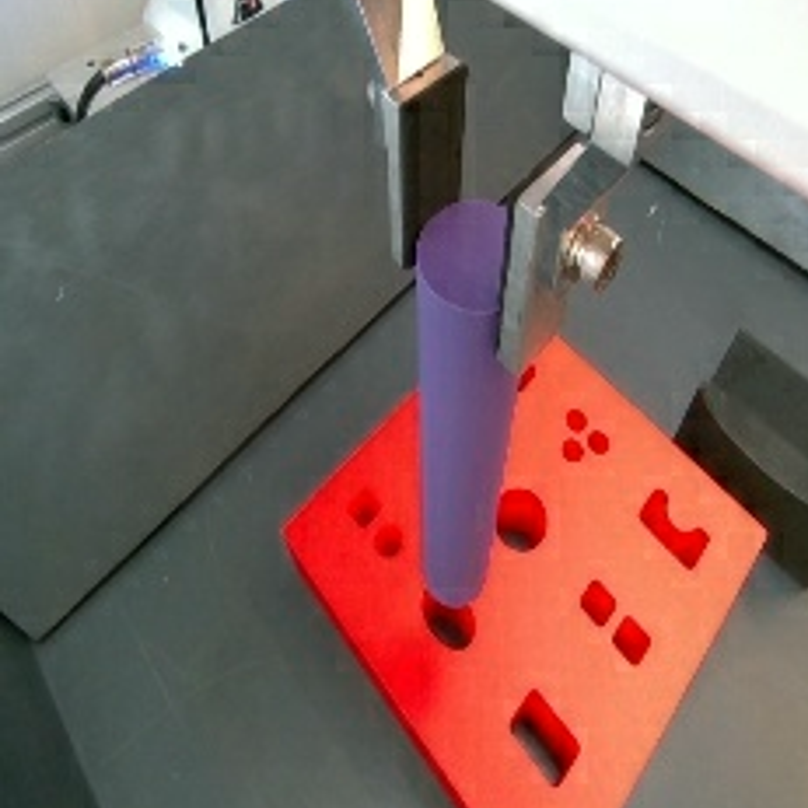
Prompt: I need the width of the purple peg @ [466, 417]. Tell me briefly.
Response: To fit around the purple peg @ [466, 417], the fingers should spread 29 mm.

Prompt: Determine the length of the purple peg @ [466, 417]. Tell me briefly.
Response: The physical length of the purple peg @ [466, 417] comes to roughly 160 mm.

